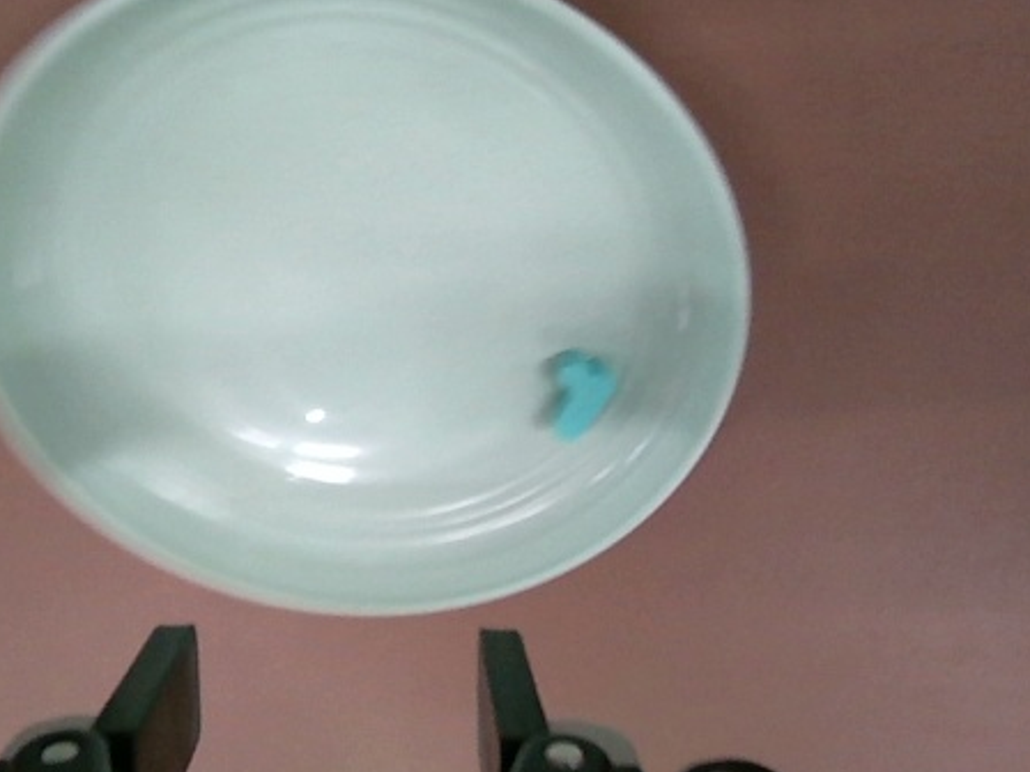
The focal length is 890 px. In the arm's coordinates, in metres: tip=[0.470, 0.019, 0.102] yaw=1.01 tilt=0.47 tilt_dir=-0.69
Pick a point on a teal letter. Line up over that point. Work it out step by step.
Teal letter: at (582, 391)
Where the gripper would land: (382, 352)
Error right in the picture ≈ 0.057 m
Error up in the picture ≈ -0.008 m
Picture right, in the arm's axes = (cos(yaw), sin(yaw)) = (cos(1.01), sin(1.01)) = (0.532, 0.847)
Picture up, in the arm's axes = (-sin(yaw), cos(yaw)) = (-0.847, 0.532)
Move = error right × picture right + error up × picture up = 0.057 × (0.532, 0.847) + (-0.008) × (-0.847, 0.532) = (0.037, 0.044) m
Goal = tip + move = (0.470, 0.019) + (0.037, 0.044) = (0.507, 0.063) m
Length of the move = √(0.037² + 0.044²) = 0.057 m
Lined up to begin with (within 0.02 m)? 0.057 ≥ 0.02, so no
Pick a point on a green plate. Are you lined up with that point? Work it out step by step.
Green plate: at (74, 95)
Where the gripper would land: (382, 352)
Error right in the picture ≈ -0.073 m
Error up in the picture ≈ 0.075 m
Picture right, in the arm's axes = (cos(yaw), sin(yaw)) = (cos(1.01), sin(1.01)) = (0.532, 0.847)
Picture up, in the arm's axes = (-sin(yaw), cos(yaw)) = (-0.847, 0.532)
Move = error right × picture right + error up × picture up = -0.073 × (0.532, 0.847) + 0.075 × (-0.847, 0.532) = (-0.102, -0.022) m
Goal = tip + move = (0.470, 0.019) + (-0.102, -0.022) = (0.368, -0.003) m
Length of the move = √((-0.102)² + (-0.022)²) = 0.104 m
Lined up (within 0.02 m)? 0.104 ≥ 0.02, so no
